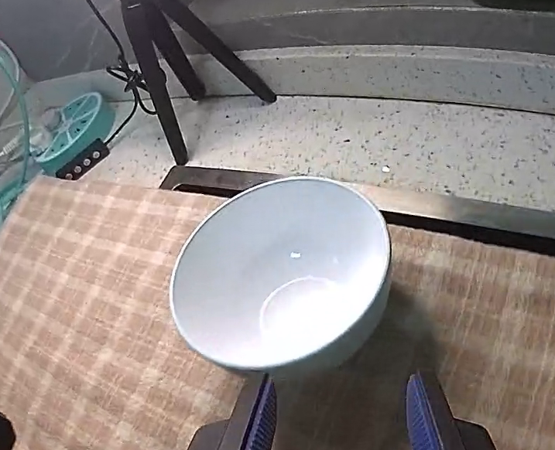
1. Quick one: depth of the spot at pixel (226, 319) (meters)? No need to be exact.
0.24
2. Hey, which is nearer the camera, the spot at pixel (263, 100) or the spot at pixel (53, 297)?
spot at pixel (53, 297)
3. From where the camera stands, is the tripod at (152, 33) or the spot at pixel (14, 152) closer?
tripod at (152, 33)
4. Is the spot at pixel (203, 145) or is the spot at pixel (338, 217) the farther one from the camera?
spot at pixel (203, 145)
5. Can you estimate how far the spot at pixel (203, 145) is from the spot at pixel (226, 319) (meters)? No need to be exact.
0.25
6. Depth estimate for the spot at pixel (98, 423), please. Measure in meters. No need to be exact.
0.28
